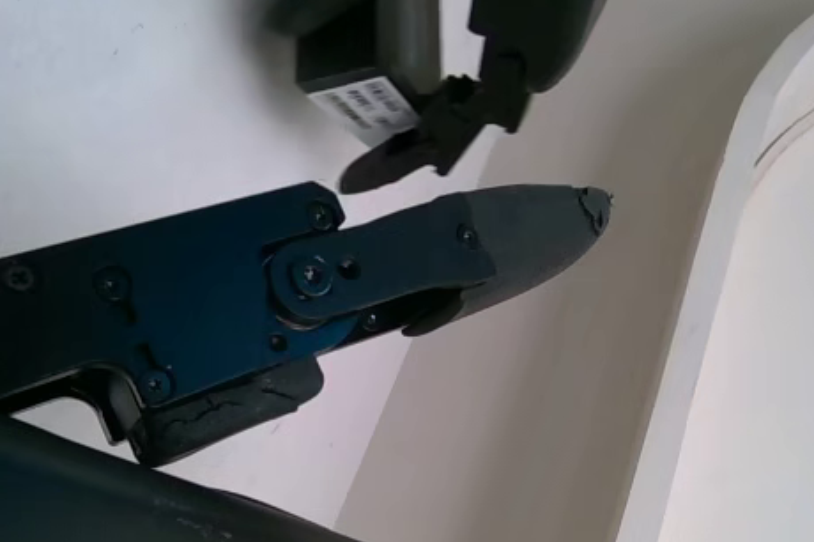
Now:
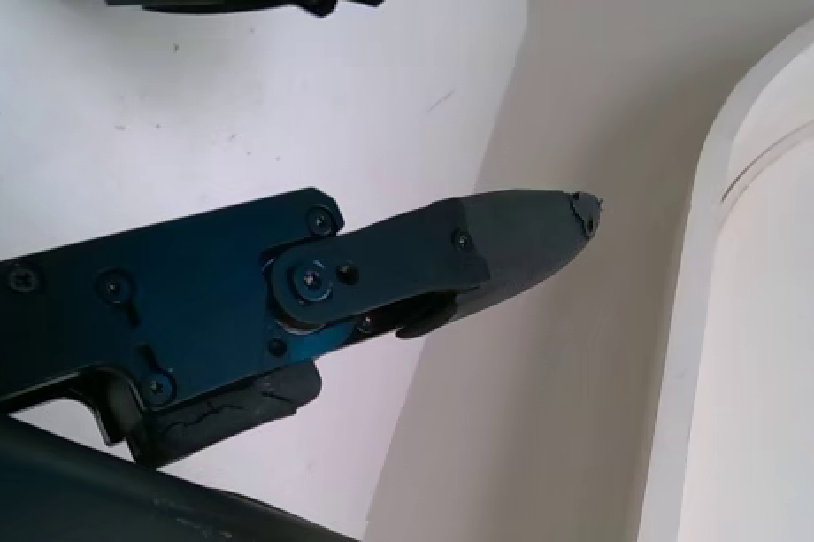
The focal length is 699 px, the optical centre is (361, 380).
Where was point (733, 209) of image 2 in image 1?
[769, 170]
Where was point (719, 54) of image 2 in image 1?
[775, 4]
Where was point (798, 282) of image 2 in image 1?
out of view
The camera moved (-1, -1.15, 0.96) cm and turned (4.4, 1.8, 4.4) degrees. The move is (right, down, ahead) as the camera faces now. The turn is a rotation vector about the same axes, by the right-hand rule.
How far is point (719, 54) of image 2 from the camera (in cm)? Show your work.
Same point in image 1: (775, 4)
Lens distortion: small
With the camera's turn undone = (775, 4) rotated by (-4.4, -1.8, -4.4) degrees = (705, 48)
Shift in x = 705 - 719 = -14 px
Pixels from centre = 705 - 361 = 344 px
Depth = (focal length × move right - pixels from centre × move ahead) / shift = (699 × (-1) - 344 × 0.96) / (-14) = (-699 - 330.24) / (-14) = -1029.24 / (-14) = 73.5 cm
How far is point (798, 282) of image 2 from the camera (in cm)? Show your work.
Same point in image 1: out of view, so can't triangulate
Depth ≈ 66.8 cm
